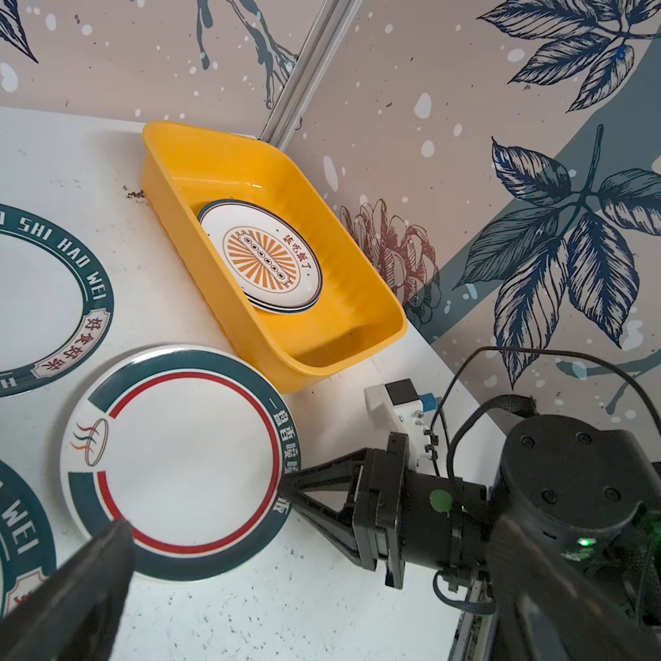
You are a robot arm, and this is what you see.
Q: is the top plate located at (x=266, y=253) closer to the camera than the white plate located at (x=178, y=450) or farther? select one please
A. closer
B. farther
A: B. farther
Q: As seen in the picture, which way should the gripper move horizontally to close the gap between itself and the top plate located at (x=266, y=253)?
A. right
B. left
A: B. left
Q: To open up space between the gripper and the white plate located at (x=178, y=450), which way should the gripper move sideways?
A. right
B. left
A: A. right
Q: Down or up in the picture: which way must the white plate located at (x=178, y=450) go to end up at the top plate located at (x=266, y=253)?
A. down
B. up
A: B. up
